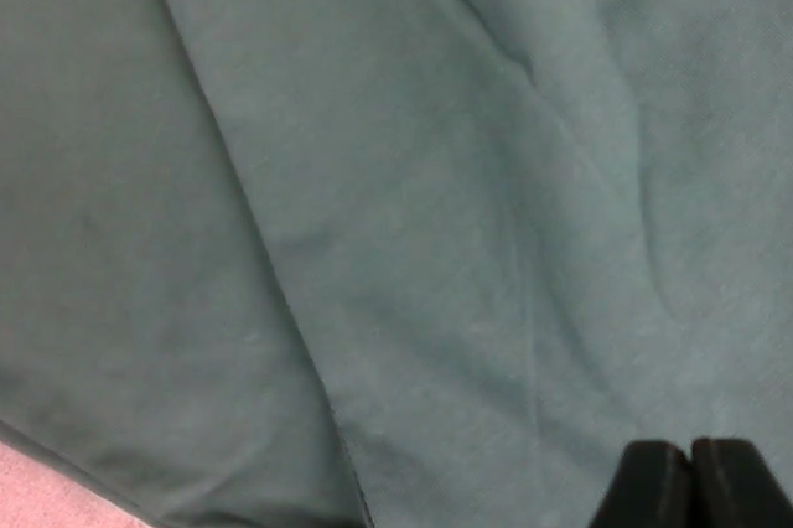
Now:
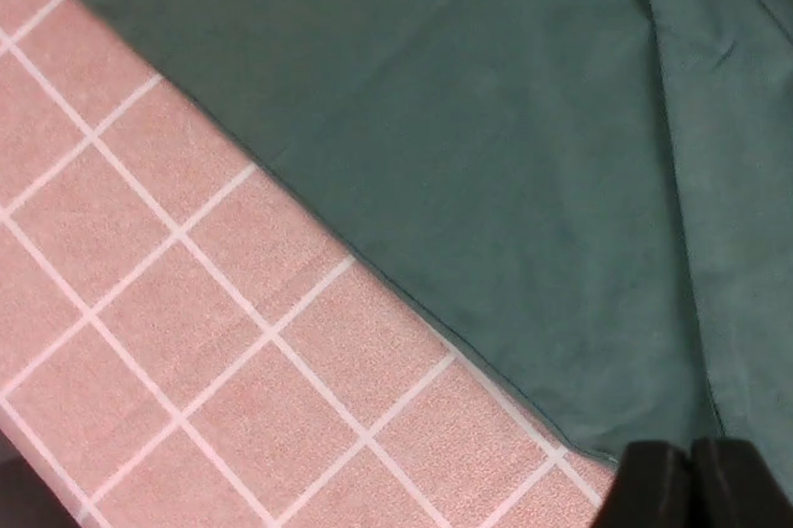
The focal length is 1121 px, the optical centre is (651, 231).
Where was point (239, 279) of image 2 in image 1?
out of view
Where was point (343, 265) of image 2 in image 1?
out of view
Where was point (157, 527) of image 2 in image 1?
out of view
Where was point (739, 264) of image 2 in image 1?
[332, 216]
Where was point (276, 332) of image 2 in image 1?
out of view
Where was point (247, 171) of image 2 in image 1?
out of view
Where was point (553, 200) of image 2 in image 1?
[54, 181]
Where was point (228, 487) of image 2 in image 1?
out of view
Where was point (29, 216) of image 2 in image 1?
out of view
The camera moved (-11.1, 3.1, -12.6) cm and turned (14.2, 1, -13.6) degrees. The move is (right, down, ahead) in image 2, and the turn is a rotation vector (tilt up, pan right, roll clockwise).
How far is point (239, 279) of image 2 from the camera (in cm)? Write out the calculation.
Same point in image 1: out of view, so can't triangulate
Depth ~ 38.9 cm
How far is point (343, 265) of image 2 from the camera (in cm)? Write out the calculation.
Same point in image 1: out of view, so can't triangulate
Depth ~ 38.8 cm
